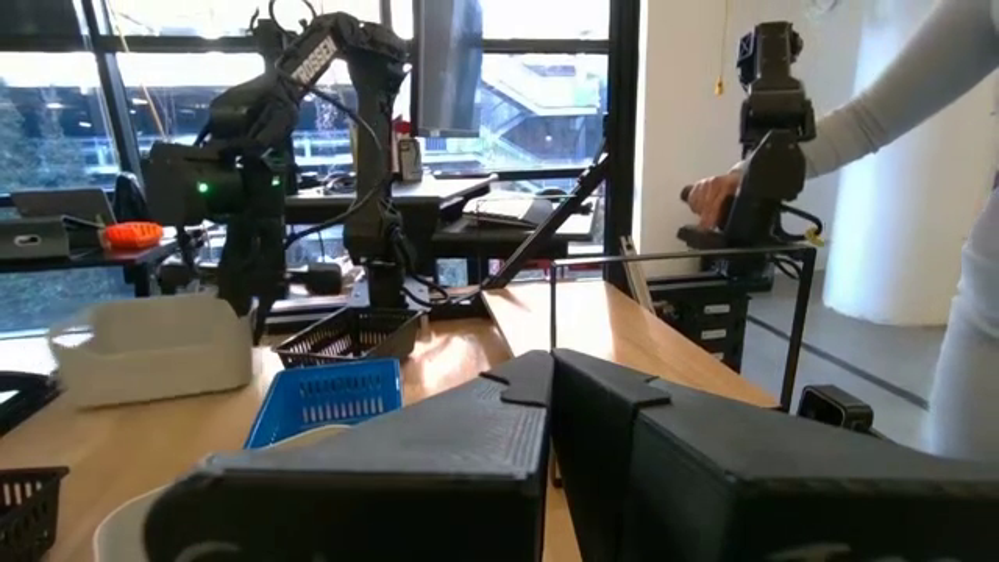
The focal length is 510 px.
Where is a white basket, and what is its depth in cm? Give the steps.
Pixel: (181, 341)
Edges: (145, 298), (156, 399)
Span in the image = sqrt((156 - 145)**2 + (399 - 298)**2) = 102 px
True span ~ 12.2 cm
Depth = focal length * true span / span in the image = 510 * 12.2 / 102 = 61.0 cm
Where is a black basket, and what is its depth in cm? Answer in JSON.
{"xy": [362, 333], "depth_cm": 73.5}
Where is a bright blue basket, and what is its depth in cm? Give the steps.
Pixel: (341, 392)
Edges: (259, 412), (399, 377)
Span in the image = sqrt((399 - 259)**2 + (412 - 377)**2) = 144 px
True span ~ 13.4 cm
Depth = focal length * true span / span in the image = 510 * 13.4 / 144 = 47.5 cm
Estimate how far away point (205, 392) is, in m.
0.58
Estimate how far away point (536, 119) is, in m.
2.89
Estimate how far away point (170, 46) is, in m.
2.73
